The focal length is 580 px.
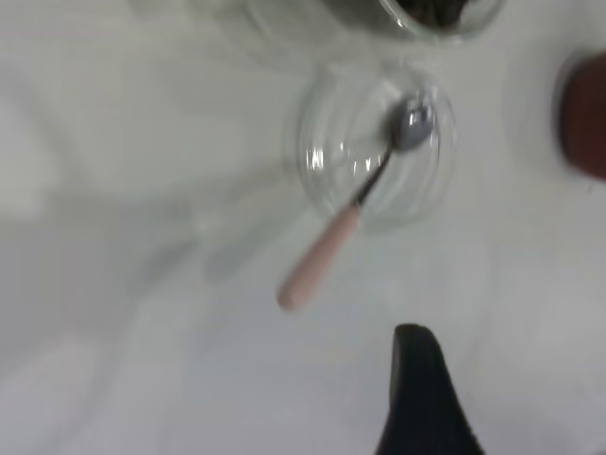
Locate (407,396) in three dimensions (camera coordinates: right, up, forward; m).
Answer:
(0.016, -0.026, 0.094)

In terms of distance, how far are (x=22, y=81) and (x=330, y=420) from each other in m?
0.220

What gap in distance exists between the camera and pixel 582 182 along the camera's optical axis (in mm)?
422

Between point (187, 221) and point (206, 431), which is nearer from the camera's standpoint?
point (187, 221)

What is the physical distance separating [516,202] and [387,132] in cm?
12.7

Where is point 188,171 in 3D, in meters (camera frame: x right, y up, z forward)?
(-0.050, 0.026, 0.241)

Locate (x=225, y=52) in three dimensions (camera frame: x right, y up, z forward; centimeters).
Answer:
(-3.5, 7.6, 24.3)

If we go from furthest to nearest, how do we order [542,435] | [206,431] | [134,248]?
[542,435], [206,431], [134,248]

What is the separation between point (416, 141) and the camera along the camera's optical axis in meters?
0.312

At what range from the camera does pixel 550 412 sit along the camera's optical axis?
44.9 centimetres

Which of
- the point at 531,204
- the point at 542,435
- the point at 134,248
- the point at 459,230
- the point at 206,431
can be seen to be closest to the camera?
the point at 134,248

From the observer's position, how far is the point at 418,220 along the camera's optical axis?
329 mm

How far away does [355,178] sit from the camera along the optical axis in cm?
29.5

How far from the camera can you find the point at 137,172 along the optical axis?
0.228 meters

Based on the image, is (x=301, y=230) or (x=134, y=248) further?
(x=301, y=230)

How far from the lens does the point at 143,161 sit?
22.9cm

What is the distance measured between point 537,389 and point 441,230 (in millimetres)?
172

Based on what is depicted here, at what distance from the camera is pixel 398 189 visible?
0.315 metres

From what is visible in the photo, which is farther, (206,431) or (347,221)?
(206,431)

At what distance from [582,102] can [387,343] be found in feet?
0.660

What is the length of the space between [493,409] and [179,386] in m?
0.242

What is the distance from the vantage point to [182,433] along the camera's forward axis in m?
0.261

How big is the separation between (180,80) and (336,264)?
121mm
